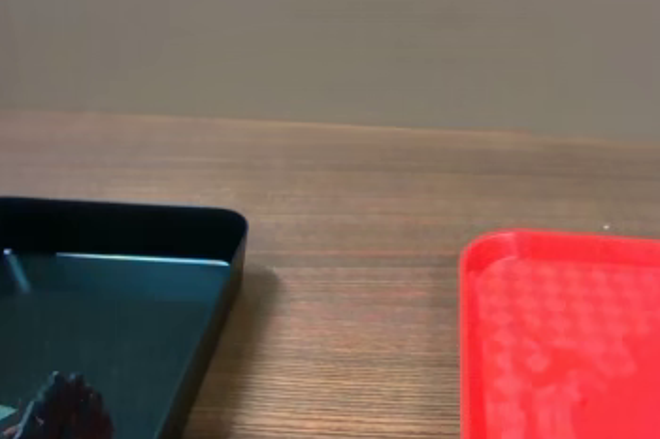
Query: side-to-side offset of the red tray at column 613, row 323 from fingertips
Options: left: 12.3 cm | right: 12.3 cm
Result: right: 12.3 cm
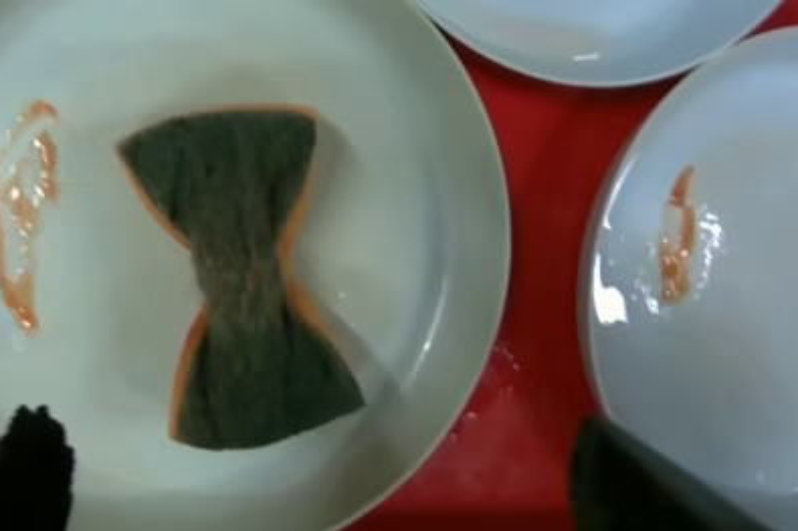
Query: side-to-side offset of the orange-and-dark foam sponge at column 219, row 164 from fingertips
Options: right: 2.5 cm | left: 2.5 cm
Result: left: 2.5 cm
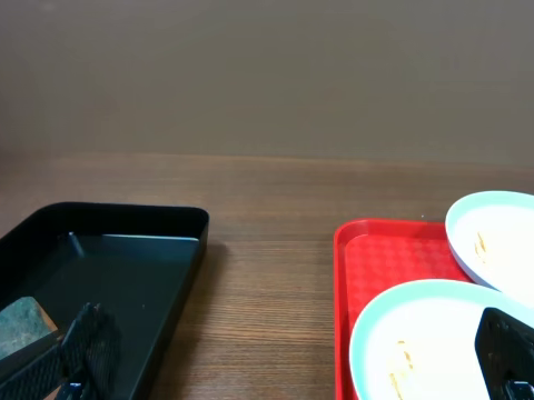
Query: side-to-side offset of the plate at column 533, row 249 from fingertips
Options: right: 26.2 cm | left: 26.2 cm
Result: right: 26.2 cm
